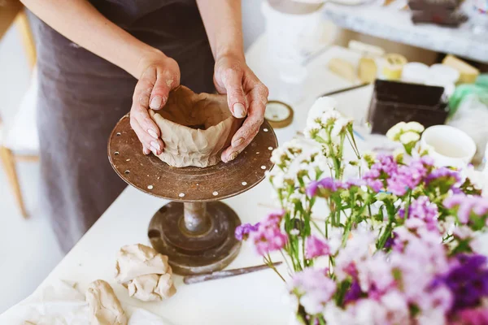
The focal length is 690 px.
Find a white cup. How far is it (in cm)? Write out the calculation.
Position in the image: (448, 145)
Edges: (422, 134), (473, 156)
Apparent span = √((473 − 422)² + (156 − 134)²) = 56 px
Physical span ≈ 9.8 cm
Distance from the camera = focal length × physical span ÷ apparent span = 690 × 9.8 ÷ 56 = 120.8 cm
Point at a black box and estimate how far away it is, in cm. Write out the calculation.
Position in the image: (405, 105)
Edges: (369, 106), (446, 103)
Apparent span = √((446 − 369)² + (106 − 103)²) = 77 px
Physical span ≈ 14.7 cm
Distance from the camera = focal length × physical span ÷ apparent span = 690 × 14.7 ÷ 77 = 131.7 cm
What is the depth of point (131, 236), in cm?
113.7
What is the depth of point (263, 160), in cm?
103.1
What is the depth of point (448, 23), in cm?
170.3
